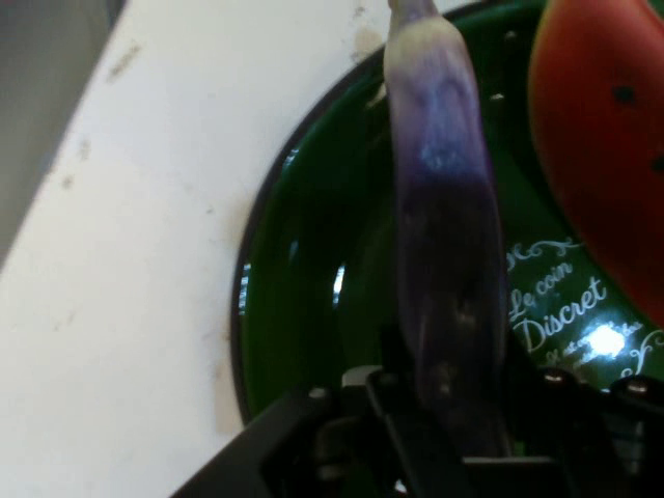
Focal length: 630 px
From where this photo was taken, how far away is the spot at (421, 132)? About 16.8 cm.
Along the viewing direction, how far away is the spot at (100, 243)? About 27.1 cm.
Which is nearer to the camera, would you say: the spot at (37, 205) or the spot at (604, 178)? The spot at (604, 178).
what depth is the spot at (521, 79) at About 23.7 cm.
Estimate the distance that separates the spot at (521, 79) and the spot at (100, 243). About 18.4 cm.
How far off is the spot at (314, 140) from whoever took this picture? About 23.8 cm.
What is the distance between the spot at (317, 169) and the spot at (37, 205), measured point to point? About 12.9 cm.
